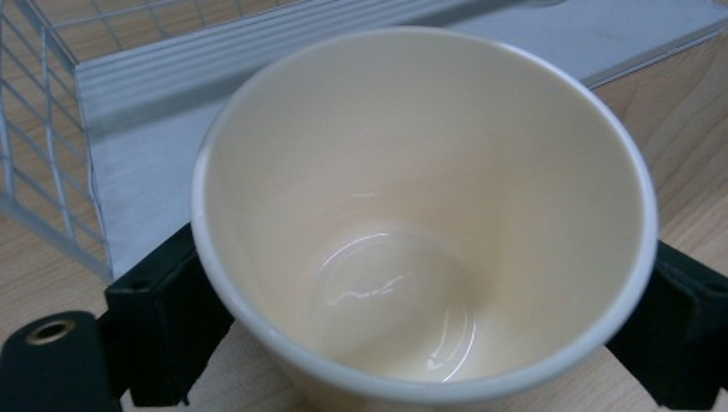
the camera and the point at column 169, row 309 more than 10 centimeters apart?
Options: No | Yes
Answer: No
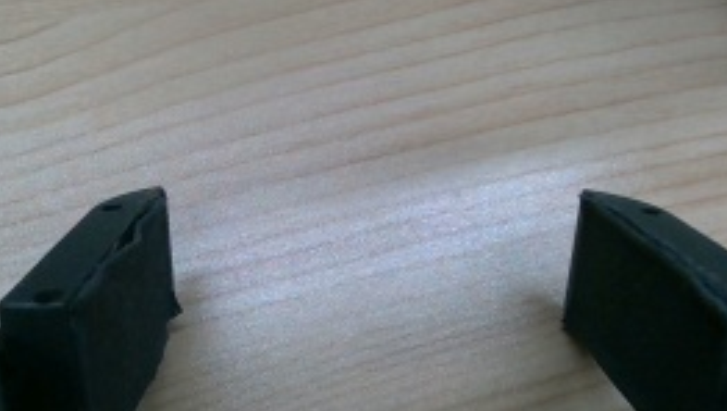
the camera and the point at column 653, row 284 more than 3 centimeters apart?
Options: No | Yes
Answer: Yes
